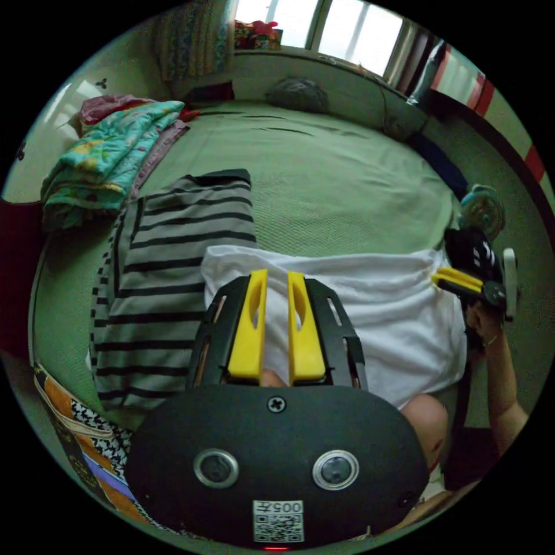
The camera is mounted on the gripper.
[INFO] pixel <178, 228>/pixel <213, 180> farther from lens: Pixel <213, 180>
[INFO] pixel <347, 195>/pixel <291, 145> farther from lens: Pixel <291, 145>
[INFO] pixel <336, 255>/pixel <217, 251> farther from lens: Pixel <336, 255>
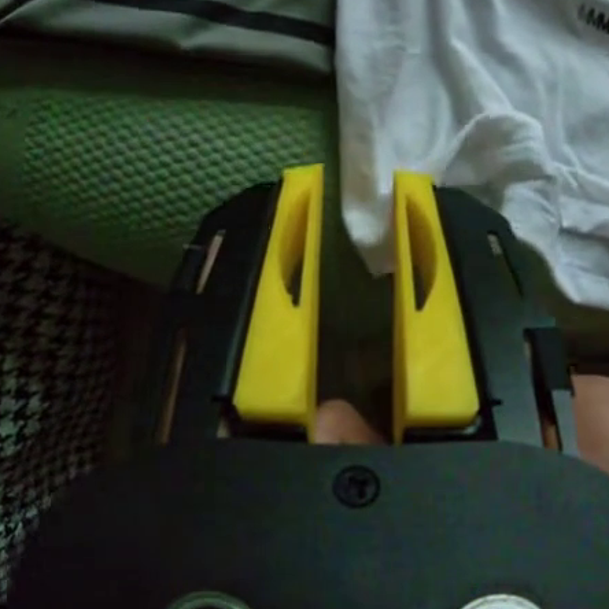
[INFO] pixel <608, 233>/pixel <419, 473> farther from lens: Pixel <608, 233>
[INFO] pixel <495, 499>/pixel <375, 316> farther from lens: Pixel <375, 316>
